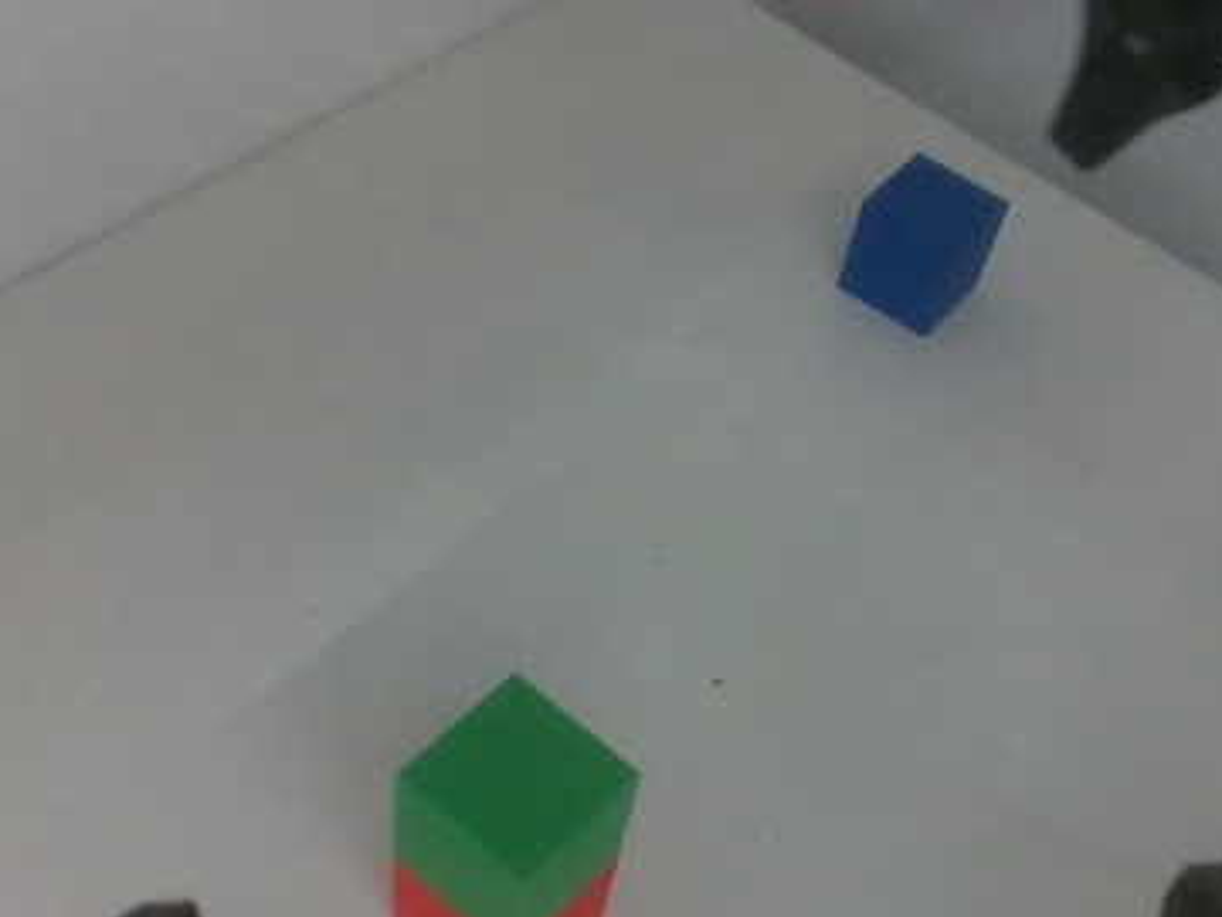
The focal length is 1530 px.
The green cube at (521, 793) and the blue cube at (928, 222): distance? 40.9 cm.
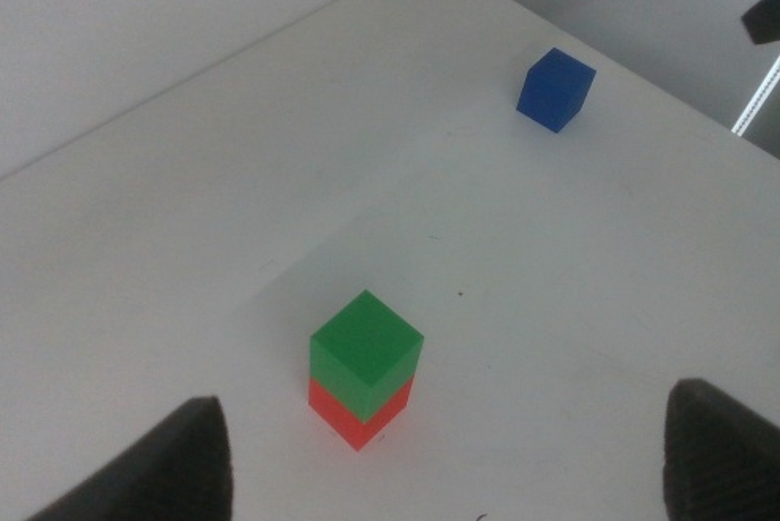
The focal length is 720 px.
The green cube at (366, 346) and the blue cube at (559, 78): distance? 41.3 cm.
